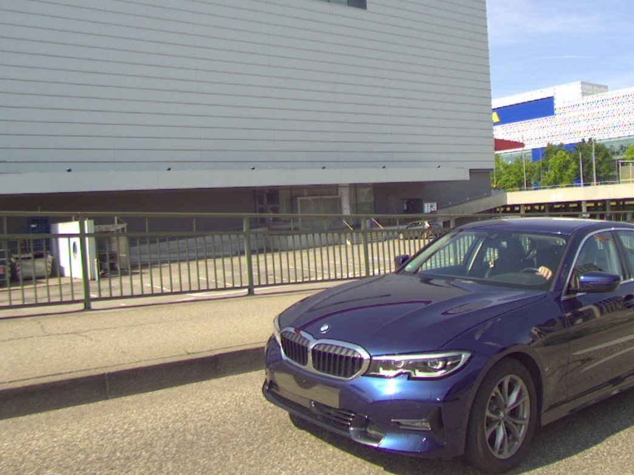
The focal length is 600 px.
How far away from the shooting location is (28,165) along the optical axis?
126 feet

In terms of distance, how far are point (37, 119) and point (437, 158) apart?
1481 inches

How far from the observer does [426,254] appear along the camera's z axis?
5.68 meters

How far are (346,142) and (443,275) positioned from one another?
4997 cm

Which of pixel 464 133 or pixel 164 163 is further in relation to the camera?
pixel 464 133

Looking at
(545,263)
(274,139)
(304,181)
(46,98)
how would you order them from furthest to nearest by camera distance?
(274,139) → (304,181) → (46,98) → (545,263)

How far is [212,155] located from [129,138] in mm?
6560

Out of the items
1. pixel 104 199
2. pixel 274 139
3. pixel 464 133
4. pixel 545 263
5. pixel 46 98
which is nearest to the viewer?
pixel 545 263

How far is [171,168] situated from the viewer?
1736 inches

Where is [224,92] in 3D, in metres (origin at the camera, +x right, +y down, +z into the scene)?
(-7.20, -10.89, 46.58)

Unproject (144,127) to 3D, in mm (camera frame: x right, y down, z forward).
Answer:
(-12369, -7646, 42888)

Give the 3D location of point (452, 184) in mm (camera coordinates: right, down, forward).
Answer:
(14313, -5435, 63140)

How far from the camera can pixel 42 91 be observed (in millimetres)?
38822

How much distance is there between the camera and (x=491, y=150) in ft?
216

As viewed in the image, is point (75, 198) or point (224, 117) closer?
point (75, 198)

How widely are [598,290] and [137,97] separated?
42.2 meters

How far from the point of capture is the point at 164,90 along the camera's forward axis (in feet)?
144

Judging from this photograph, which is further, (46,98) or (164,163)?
(164,163)

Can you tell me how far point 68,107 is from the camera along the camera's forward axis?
39804 mm

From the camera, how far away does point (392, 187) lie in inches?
2289

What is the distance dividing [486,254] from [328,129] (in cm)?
4774

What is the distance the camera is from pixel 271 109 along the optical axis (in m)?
49.2

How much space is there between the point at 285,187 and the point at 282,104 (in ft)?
21.9
